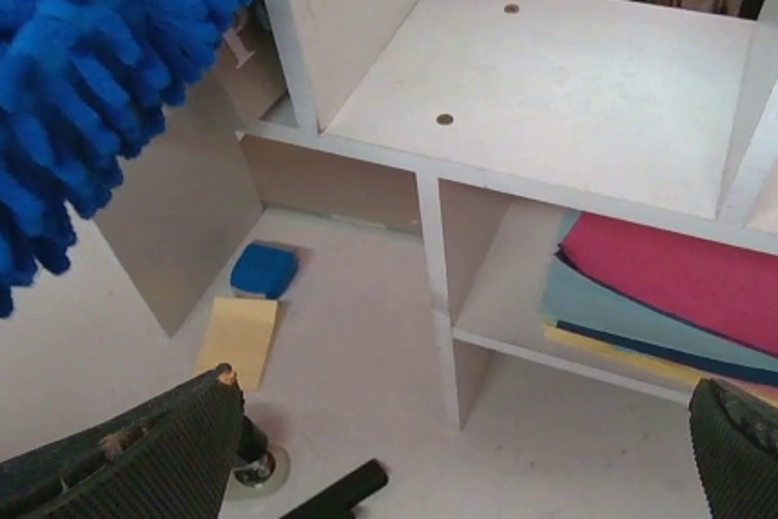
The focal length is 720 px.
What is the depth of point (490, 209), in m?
0.423
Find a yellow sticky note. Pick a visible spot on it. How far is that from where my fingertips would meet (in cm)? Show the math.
Where the fingertips would meet: at (465, 389), depth ≈ 14.9 cm
Yellow sticky note: at (240, 338), depth ≈ 55.2 cm
Forward = object depth − fingertip depth = 55.2 − 14.9 = 40.3 cm
Right of the fingertips ≈ -17.8 cm
Down from the fingertips ≈ 0.8 cm
Straight-line distance = √(forward² + right² + down²) = √(40.3² + (-17.8)² + 0.8²) = 44.1 cm
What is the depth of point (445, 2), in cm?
38.2
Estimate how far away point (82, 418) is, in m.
0.521
